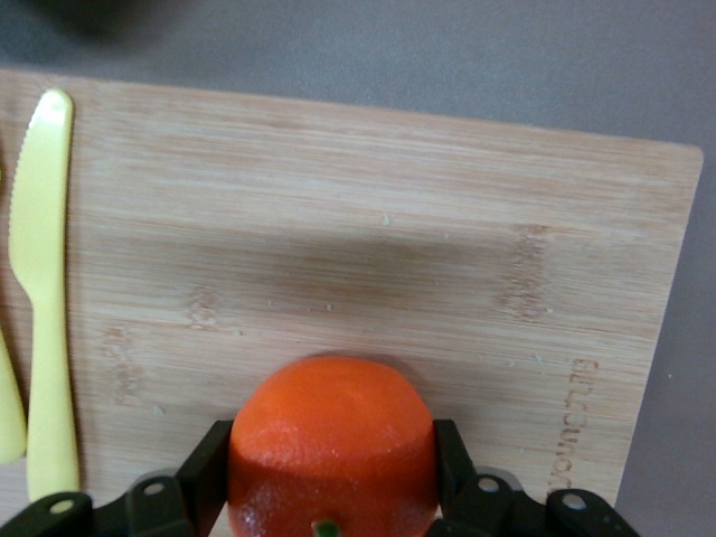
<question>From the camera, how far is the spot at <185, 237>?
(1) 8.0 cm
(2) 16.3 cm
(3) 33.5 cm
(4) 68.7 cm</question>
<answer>2</answer>
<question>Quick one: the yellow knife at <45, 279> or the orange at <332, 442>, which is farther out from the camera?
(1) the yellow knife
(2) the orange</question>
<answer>1</answer>
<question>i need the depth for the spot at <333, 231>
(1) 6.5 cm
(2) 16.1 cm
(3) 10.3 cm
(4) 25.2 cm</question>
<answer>2</answer>
